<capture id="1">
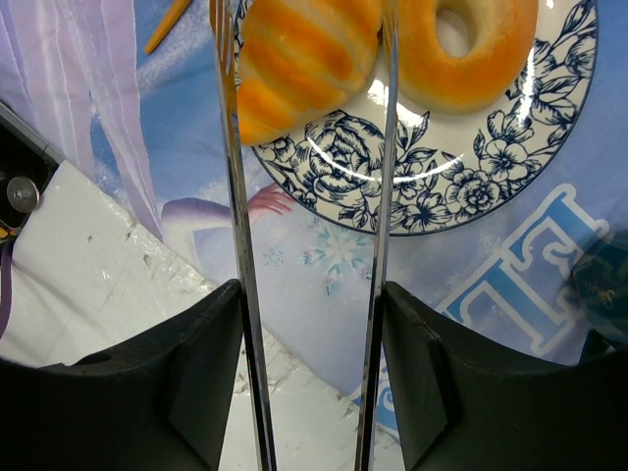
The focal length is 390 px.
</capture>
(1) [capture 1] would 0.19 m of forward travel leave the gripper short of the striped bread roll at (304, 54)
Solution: No.
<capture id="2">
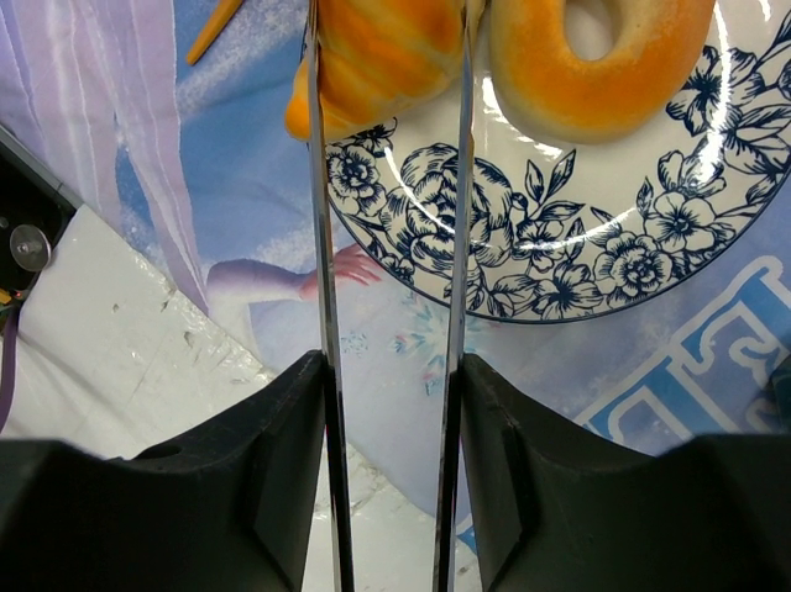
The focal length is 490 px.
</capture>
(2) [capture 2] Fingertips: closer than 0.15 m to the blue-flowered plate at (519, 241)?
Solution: Yes.
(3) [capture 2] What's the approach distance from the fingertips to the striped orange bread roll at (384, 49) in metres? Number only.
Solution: 0.100
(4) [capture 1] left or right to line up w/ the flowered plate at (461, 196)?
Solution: right
